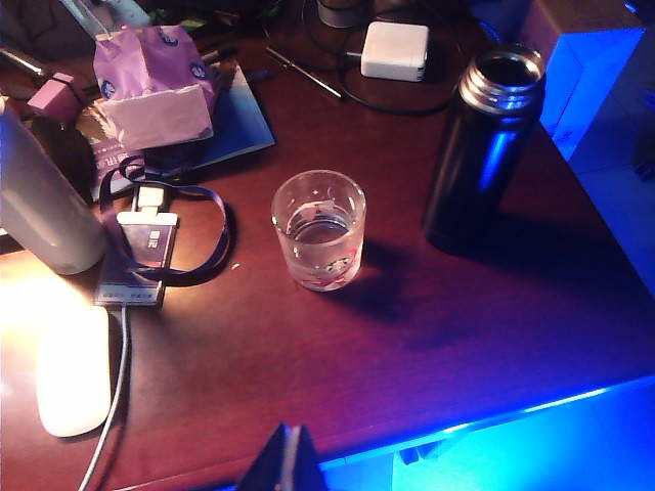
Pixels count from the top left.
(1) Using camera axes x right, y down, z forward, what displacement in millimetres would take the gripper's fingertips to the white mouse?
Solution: (-212, 78, 300)
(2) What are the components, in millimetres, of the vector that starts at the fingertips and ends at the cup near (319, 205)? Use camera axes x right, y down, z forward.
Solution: (-6, -76, 332)
